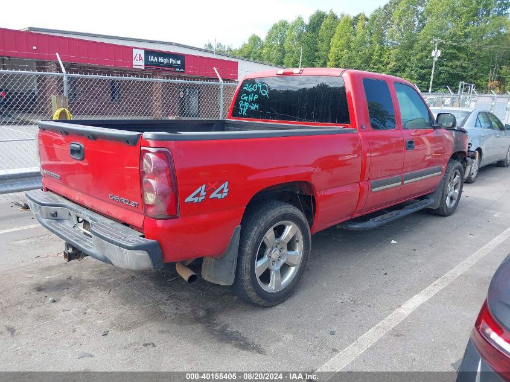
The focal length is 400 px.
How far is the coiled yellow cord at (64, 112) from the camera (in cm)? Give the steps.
Opposite edges: (52, 117), (72, 117)
Physical span ≈ 33.4 cm
Span in the image = 72 − 52 = 20 px
Depth = focal length × physical span ÷ span in the image = 400 × 33.4 ÷ 20 = 668.0 cm
